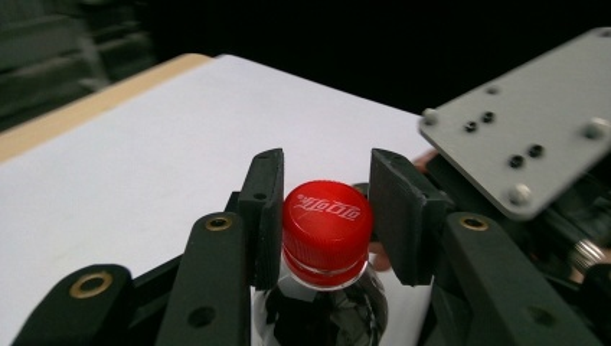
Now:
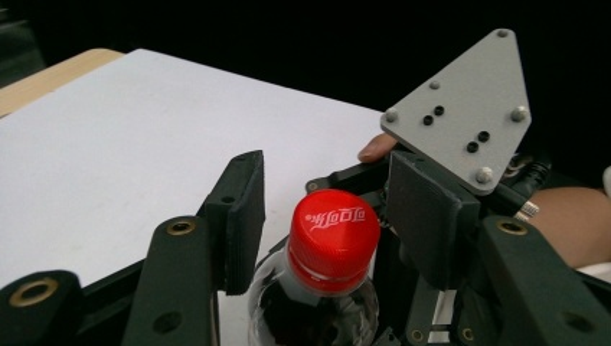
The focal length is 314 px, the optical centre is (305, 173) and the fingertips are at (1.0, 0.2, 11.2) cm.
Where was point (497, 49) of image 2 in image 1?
[592, 51]
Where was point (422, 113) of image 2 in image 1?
[468, 118]
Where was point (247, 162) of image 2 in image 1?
[270, 159]
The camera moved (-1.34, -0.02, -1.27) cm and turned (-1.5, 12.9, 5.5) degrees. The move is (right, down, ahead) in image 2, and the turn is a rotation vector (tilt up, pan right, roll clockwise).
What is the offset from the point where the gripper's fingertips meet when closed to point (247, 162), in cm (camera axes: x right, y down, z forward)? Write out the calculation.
Match in image 1: (270, 159)
Lens distortion: small
Corrected for the turn = (270, 159) rotated by (1.5, -12.9, -5.5) degrees = (194, 157)
Parallax in x = 194 - 247 = -53 px
Pixels from centre = 194 - 305 = -111 px
Depth = (focal length * move right - pixels from centre * move ahead) / parallax = (314 * (-1.34) - (-111) * (-1.27)) / (-53) = (-420.76 - 140.97) / (-53) = -561.73 / (-53) = 10.6 cm
Right of the camera = (x - centre x) * depth / focal length = (247 - 305) * 10.6 / 314 = -2.0 cm
Down from the camera = (y - centre y) * depth / focal length = (162 - 173) * 10.6 / 314 = -0.4 cm
Offset = (right, down, depth) - fingertips = (-2.0, -0.4, 10.6) - (1.0, 0.2, 11.2) = (-3.0, -0.6, -0.6) cm
Between the fingers? maybe
